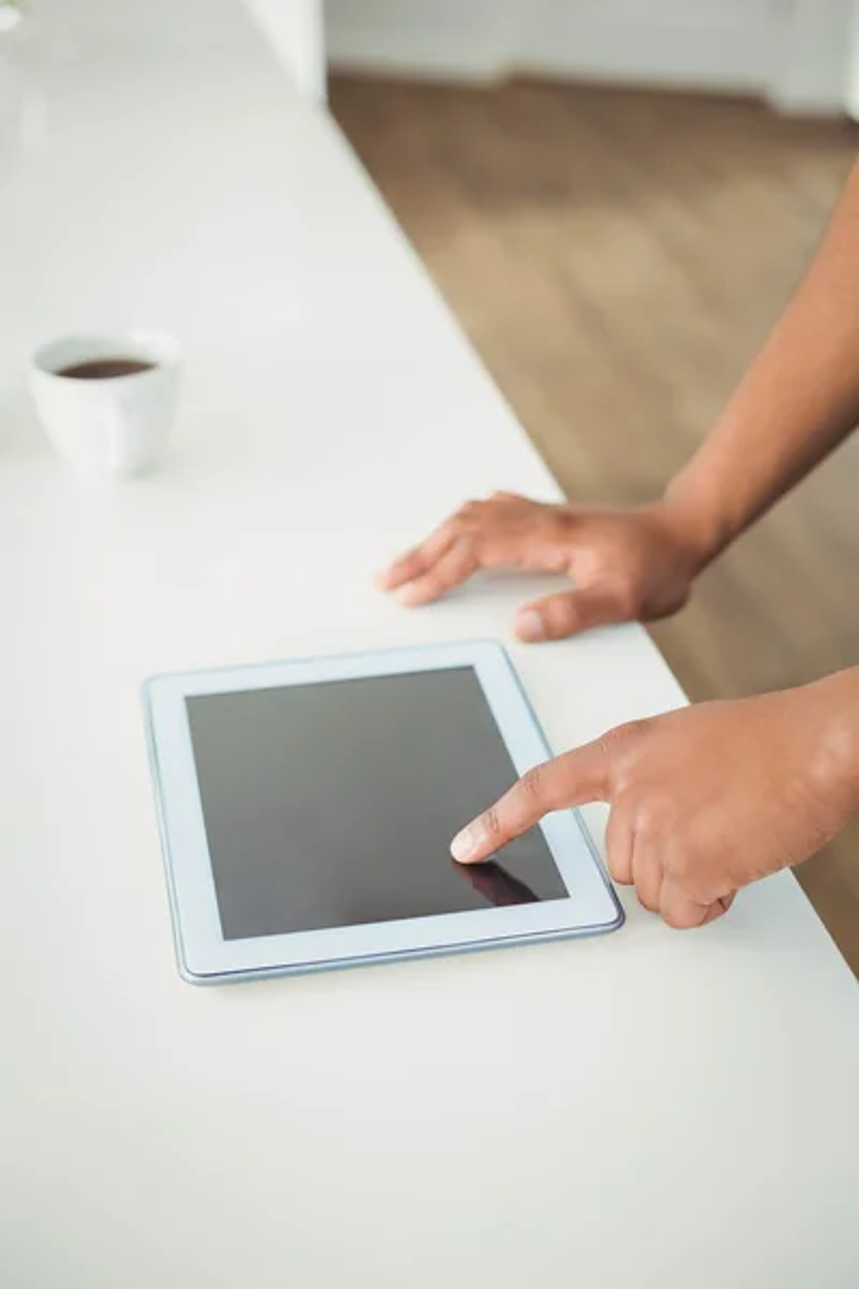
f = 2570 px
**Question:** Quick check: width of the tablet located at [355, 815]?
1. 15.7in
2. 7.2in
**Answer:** 2

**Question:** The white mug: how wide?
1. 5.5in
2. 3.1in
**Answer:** 2

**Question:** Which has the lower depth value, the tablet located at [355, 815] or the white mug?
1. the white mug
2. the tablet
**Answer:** 2

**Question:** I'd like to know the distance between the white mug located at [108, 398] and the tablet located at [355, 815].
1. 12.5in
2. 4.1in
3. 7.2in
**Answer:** 1

